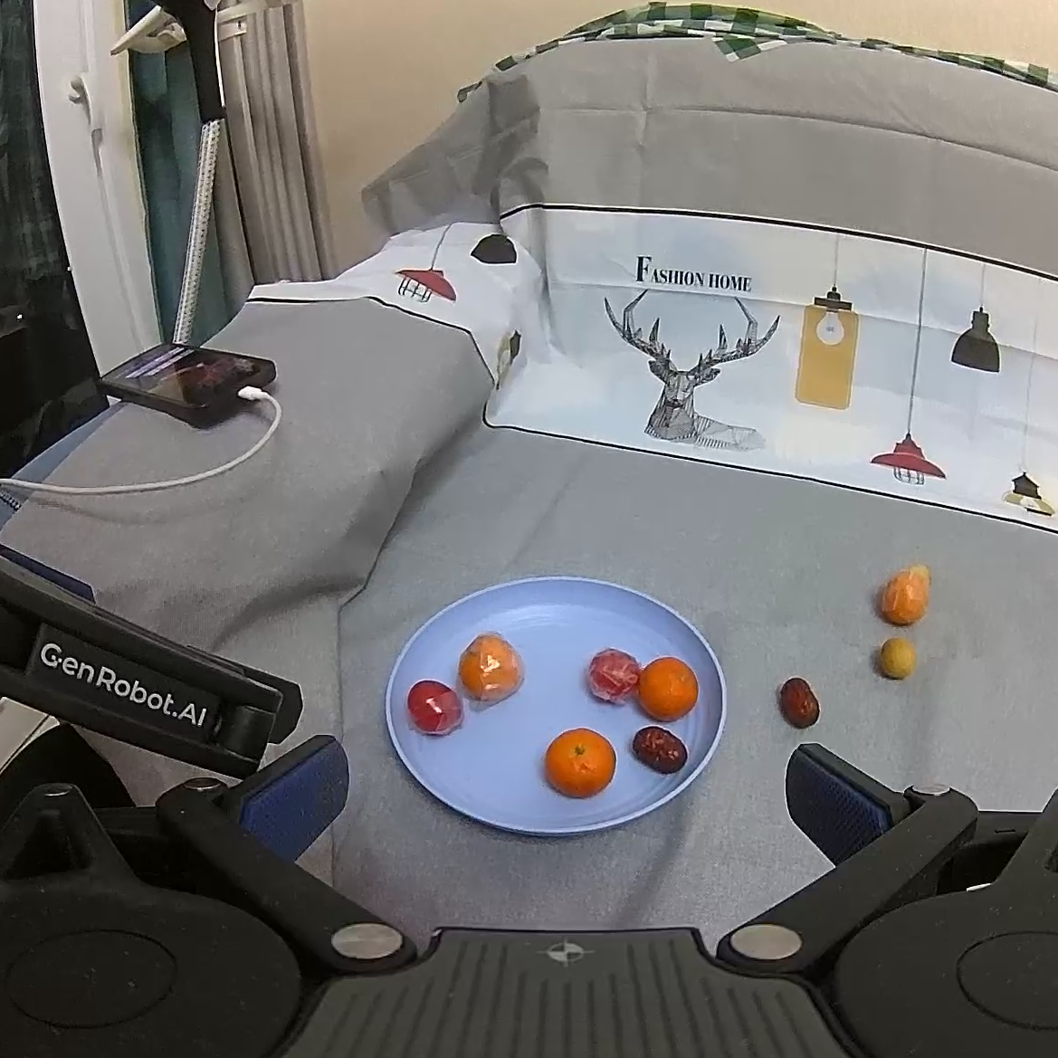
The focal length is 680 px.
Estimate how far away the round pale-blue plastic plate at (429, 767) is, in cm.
39.8
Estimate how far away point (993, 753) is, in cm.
36.3
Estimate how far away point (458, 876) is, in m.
0.327
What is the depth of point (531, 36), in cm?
73.8
